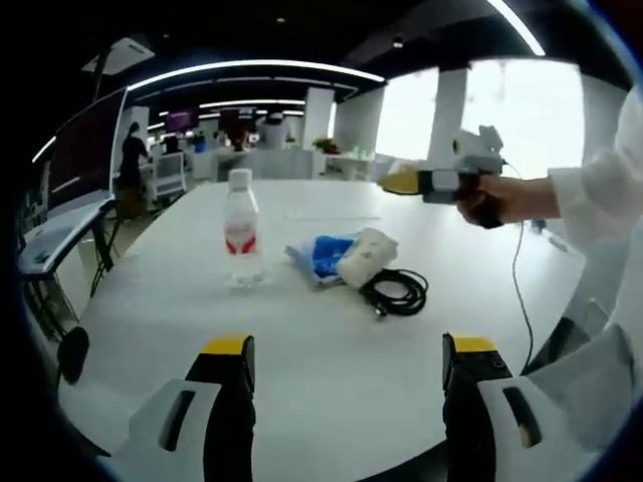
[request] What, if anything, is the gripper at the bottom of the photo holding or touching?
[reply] The gripper is open and is not holding anything.
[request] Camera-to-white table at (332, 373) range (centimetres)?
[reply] 20.4 centimetres
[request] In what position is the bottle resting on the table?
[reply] Standing upright
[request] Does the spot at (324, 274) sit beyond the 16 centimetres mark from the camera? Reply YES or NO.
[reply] YES
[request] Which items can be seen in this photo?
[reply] In view are a clear bottle, a blue and white soft package, a coiled black cable, a white table, a large screen, and a hand holding a device with a yellow tip.
